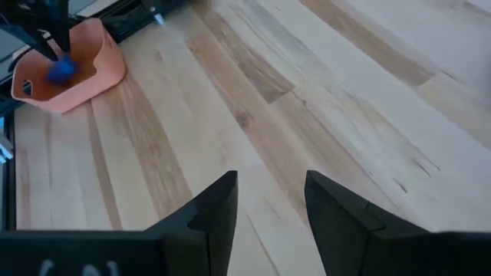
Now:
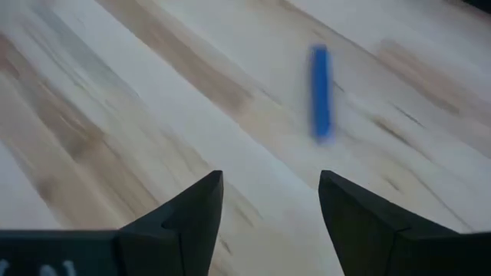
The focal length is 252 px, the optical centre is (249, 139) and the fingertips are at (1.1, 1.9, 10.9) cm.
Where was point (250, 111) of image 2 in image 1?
[433, 88]
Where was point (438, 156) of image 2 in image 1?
out of view
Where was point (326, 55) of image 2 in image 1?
out of view
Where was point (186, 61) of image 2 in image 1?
[371, 44]
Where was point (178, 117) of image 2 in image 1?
[362, 85]
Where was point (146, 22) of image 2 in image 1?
[334, 12]
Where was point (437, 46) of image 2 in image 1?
out of view
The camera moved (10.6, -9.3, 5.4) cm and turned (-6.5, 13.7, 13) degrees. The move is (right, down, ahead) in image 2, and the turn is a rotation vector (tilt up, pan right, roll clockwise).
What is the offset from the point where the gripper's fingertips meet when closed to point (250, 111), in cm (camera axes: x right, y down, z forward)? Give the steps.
Same point in image 1: (433, 88)
Lens distortion: small
Corrected for the turn = (433, 88) rotated by (6.5, -13.7, -13) degrees = (341, 35)
Parallax in x = 341 - 250 = 91 px
Pixels from centre = 341 - 249 = 92 px
Depth = (focal length * move right - pixels from centre * move ahead) / parallax = (252 * 10.6 - 92 * 5.4) / 91 = (2671.2 - 496.8) / 91 = 2174.4 / 91 = 23.9 cm
Right of the camera = (x - centre x) * depth / focal length = (250 - 249) * 23.9 / 252 = 0.1 cm
Down from the camera = (y - centre y) * depth / focal length = (111 - 139) * 23.9 / 252 = -2.7 cm
From the fingertips = (right, down, depth) - fingertips = (0.1, -2.7, 23.9) - (1.1, 1.9, 10.9) = (-1.0, -4.6, 13.0) cm
Between the fingers? no
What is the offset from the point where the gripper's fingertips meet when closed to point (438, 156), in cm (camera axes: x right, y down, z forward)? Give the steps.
Same point in image 1: out of view, so can't triangulate
Estimated depth ~ 19.9 cm
Right of the camera ~ 15.1 cm
Down from the camera ~ 1.4 cm
From the fingertips = (right, down, depth) - fingertips = (15.1, 1.4, 19.9) - (1.1, 1.9, 10.9) = (14.0, -0.5, 9.0) cm
Between the fingers? no
